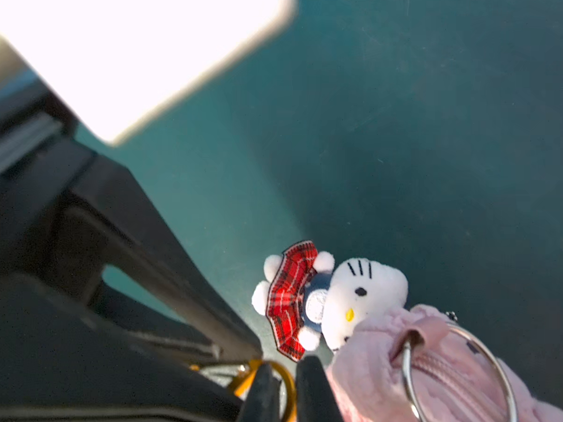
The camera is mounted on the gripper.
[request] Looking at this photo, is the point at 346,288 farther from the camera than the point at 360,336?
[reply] yep
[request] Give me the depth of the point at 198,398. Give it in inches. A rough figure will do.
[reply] 3 inches
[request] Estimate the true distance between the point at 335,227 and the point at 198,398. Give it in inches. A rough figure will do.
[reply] 6 inches
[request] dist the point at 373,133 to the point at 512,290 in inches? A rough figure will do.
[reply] 5 inches
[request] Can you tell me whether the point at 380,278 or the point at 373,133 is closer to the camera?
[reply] the point at 380,278
